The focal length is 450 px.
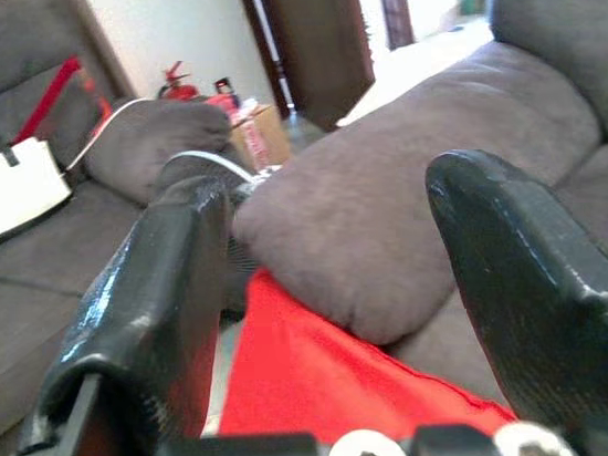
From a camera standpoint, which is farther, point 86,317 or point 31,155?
point 31,155

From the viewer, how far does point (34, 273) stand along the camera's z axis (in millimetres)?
896

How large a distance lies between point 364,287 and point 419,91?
38.6cm

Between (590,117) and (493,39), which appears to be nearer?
(590,117)

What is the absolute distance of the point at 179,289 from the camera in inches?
2.40

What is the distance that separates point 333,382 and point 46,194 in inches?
37.51

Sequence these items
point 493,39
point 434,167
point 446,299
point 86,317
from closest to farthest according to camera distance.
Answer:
point 86,317 < point 434,167 < point 446,299 < point 493,39

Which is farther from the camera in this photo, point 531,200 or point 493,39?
point 493,39

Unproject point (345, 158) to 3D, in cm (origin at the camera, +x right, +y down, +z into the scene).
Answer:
(5.3, -9.1, 58.6)

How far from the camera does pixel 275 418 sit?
1.765ft

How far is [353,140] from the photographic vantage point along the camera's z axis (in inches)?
24.38

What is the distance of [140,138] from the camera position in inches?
39.44

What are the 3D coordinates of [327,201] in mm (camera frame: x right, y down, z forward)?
(28, -32, 536)

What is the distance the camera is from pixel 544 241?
64mm

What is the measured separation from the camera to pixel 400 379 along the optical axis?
45.2 cm

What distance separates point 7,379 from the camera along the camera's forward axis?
0.84m

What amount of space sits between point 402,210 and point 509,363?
0.46 meters

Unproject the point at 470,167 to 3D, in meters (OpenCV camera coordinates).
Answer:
(0.031, -0.011, 0.085)

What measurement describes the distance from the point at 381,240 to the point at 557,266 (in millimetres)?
452

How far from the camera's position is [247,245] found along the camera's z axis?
590 mm

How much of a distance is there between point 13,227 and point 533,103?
1.12m

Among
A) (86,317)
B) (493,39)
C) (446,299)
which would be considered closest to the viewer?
(86,317)

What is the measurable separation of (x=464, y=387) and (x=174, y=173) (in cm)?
60.7
